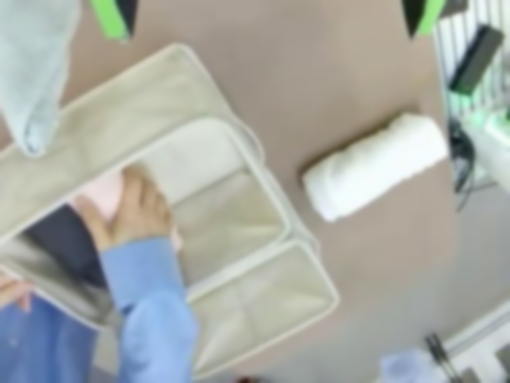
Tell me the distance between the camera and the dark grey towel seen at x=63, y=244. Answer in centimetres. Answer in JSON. {"result_cm": 55.1}
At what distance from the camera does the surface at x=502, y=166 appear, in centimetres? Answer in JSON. {"result_cm": 95.9}
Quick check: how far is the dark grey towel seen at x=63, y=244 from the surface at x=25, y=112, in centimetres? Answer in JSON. {"result_cm": 28.1}
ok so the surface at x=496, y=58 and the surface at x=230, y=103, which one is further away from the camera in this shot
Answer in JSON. {"result": "surface at x=496, y=58"}
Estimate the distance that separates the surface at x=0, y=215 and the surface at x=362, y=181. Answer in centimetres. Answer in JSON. {"result_cm": 46.1}
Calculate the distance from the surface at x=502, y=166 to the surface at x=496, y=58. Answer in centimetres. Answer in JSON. {"result_cm": 23.3}
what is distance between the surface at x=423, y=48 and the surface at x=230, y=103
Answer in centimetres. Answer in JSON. {"result_cm": 28.1}
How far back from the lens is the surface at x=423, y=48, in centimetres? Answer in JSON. {"result_cm": 63.0}
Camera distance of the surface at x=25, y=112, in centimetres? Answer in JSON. {"result_cm": 30.5}
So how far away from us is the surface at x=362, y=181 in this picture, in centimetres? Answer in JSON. {"result_cm": 66.4}
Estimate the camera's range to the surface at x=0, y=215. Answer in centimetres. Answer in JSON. {"result_cm": 45.1}
